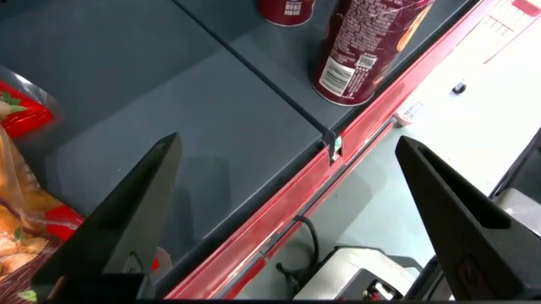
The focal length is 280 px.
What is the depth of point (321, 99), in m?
0.266
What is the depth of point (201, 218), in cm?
20.5
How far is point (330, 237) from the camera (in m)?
1.161
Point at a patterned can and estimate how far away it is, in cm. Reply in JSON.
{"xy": [373, 24], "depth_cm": 19.6}
